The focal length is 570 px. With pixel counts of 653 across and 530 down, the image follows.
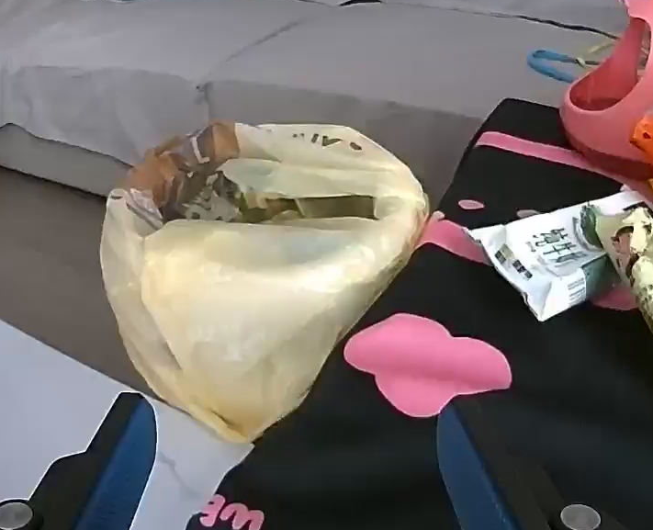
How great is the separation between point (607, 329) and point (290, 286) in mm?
193

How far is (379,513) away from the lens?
0.223 meters

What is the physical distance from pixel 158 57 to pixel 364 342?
0.958 metres

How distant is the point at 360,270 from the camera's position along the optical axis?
34.4 cm

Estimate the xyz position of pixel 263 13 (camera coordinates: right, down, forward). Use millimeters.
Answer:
(-145, -596, 1240)

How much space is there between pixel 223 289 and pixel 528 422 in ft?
0.606

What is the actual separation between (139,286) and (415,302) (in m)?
0.168

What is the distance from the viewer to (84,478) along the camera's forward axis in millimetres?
82

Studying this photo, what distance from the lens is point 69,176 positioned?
4.397 ft

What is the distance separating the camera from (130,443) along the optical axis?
9.7cm

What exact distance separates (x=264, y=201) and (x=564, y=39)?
0.872 m

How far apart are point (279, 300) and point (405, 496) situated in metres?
0.143

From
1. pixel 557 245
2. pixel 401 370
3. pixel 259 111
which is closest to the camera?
pixel 401 370

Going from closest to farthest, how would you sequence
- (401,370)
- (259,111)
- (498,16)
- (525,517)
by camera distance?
1. (525,517)
2. (401,370)
3. (259,111)
4. (498,16)

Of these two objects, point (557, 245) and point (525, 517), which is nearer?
point (525, 517)

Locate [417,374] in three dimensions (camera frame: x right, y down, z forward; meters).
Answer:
(0.047, 0.056, 0.286)

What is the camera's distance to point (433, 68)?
0.899 metres

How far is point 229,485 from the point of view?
0.240m

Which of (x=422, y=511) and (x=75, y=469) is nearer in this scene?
(x=75, y=469)

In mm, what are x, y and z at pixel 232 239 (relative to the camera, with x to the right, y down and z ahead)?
(-57, -16, 342)

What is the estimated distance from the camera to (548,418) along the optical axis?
0.259 metres

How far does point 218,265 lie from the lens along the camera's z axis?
33.0 centimetres

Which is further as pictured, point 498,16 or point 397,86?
point 498,16
